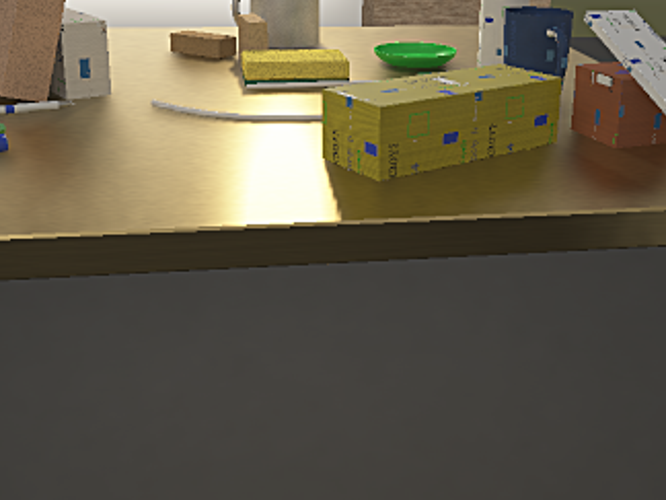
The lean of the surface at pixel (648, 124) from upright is 0°.
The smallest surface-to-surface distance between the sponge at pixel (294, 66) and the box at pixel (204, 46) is 93 mm.
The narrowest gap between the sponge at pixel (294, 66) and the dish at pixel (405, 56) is 61 mm.
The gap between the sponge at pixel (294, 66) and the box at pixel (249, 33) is 24 mm.
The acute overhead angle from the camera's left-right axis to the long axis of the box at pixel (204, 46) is 34°.
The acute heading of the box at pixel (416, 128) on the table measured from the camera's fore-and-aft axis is 55°.
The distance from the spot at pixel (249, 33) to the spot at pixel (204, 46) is 99 mm.
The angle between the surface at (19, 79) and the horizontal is 90°.
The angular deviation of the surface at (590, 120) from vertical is 0°.
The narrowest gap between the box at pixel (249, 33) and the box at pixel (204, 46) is 15 mm.
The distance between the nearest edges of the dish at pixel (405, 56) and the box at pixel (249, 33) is 129 mm.
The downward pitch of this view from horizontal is 22°.
